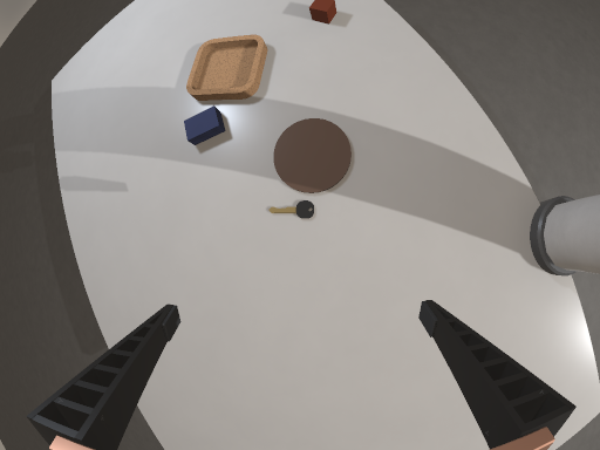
**Question:** Looking at this wrist-camera photo, should the end effector go up or down to be pointed right at the tray at column 227, row 68?
**Answer:** Up, in its own frame.

**Question:** whats the distance to the block at column 204, row 125 from the gripper fingers
**Answer:** It measures 287 millimetres.

**Question:** Euclidean distance, fingertips → the key at column 298, row 210?
**Answer:** roughly 202 millimetres

**Question:** If I want the fingers aimed exactly at the coaster at column 312, row 155, how do I shift them without going forward?
**Answer:** Shift 16 millimetres to the right and 51 millimetres up.

**Question:** The gripper needs to line up with the cube at column 322, row 11; what side-to-side move does that take?
**Answer:** From here, 32 millimetres to the right.

**Question:** Compute the distance along the gripper's forward axis from the finger tips to the cube at column 322, row 11.
**Answer:** I'd say 273 millimetres.

**Question:** How far away from the viewer does the point at column 365, row 15 sit?
**Answer:** Depth: 328 millimetres.

